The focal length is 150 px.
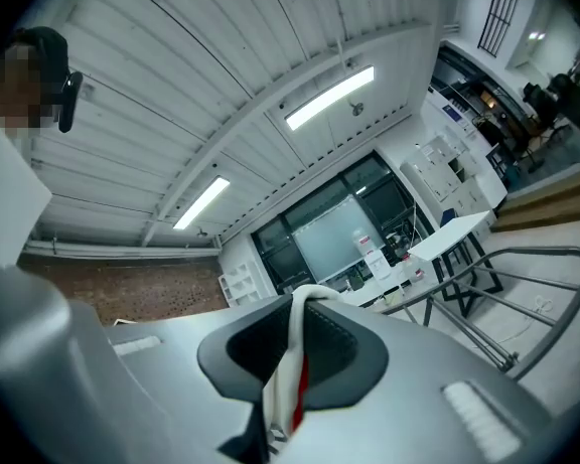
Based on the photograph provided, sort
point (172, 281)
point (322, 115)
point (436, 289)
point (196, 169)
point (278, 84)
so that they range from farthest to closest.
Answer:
point (172, 281)
point (322, 115)
point (196, 169)
point (278, 84)
point (436, 289)

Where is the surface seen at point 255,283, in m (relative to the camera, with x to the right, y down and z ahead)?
(-0.711, 1.046, 2.996)

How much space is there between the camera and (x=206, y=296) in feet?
9.850

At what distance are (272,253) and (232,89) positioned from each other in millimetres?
3101

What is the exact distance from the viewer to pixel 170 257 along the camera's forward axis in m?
2.622

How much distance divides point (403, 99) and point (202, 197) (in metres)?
3.870

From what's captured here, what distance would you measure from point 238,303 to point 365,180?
3.992 metres

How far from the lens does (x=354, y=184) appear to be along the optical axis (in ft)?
9.478

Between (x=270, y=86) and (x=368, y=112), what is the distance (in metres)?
1.862

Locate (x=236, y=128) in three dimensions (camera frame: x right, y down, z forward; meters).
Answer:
(-0.565, -1.039, 1.299)

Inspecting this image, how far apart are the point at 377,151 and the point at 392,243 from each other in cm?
189.2

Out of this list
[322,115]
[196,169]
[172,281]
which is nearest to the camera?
[196,169]

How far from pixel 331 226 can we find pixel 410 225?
5.152 ft

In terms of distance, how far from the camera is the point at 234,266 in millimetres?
3576

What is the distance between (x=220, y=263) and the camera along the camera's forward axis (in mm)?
3795

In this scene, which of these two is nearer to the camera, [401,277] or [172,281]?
[401,277]

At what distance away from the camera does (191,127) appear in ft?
4.008

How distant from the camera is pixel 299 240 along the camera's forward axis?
331.2 cm

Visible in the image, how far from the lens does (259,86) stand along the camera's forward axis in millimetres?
1124

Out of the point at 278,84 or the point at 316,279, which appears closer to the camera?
the point at 278,84

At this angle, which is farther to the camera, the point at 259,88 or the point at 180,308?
the point at 180,308

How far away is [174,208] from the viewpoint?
2120mm

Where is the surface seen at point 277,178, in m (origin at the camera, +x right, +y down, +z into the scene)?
(-0.248, -1.011, 2.756)
